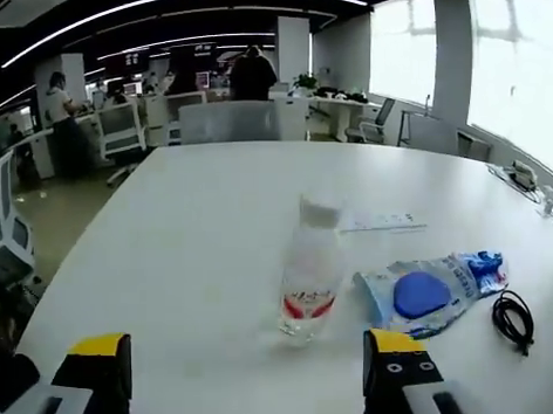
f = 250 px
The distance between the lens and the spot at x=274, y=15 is 4.50 m.
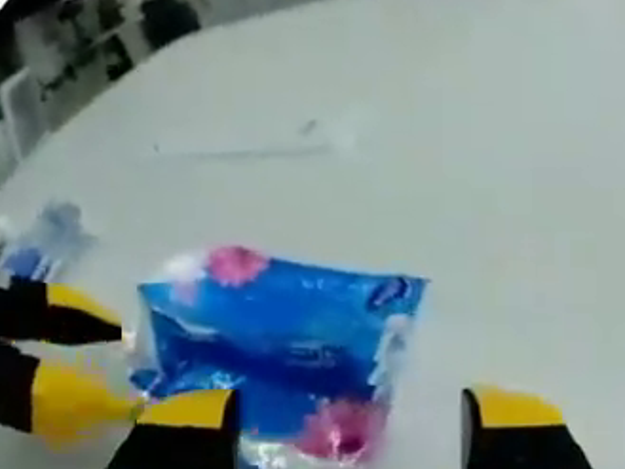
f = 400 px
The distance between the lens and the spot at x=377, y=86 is 0.36 m.
